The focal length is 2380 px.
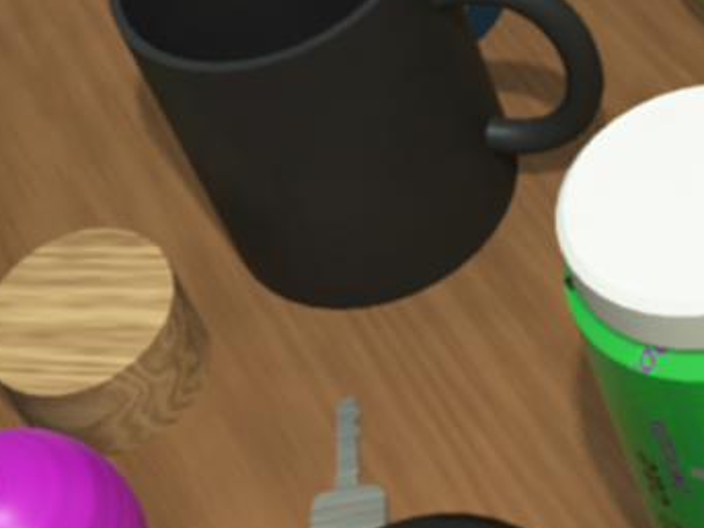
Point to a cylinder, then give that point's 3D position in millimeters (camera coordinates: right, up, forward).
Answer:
[97,340], at (-70, -21, 647)

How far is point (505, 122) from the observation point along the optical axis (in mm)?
655

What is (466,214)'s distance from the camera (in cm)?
65.6

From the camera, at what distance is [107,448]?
65.8 cm

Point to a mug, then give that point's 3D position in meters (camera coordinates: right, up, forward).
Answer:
(356, 109), at (0.001, 0.039, 0.609)

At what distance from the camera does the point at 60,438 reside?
1.964ft
